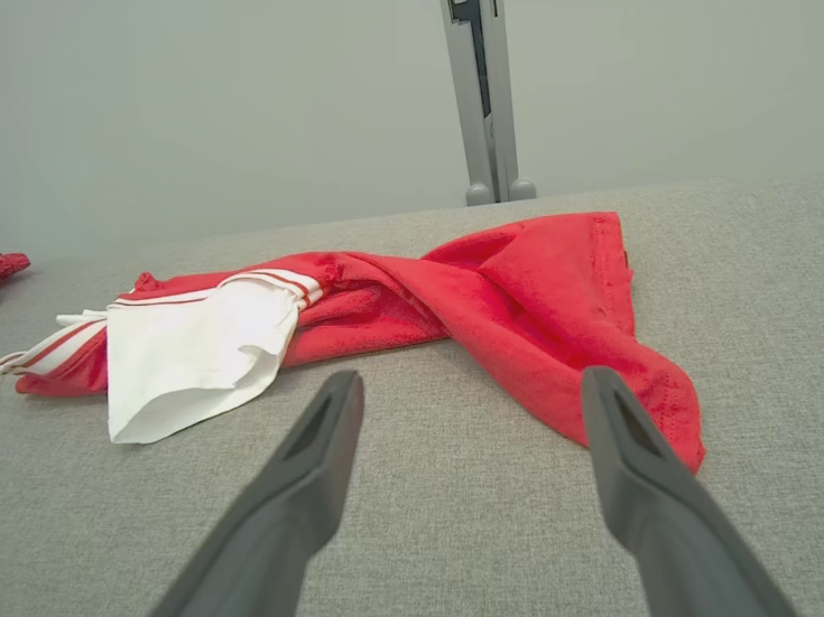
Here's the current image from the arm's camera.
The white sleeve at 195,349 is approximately 11.5 centimeters in width.
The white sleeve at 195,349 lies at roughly 33.7 centimeters from the camera.
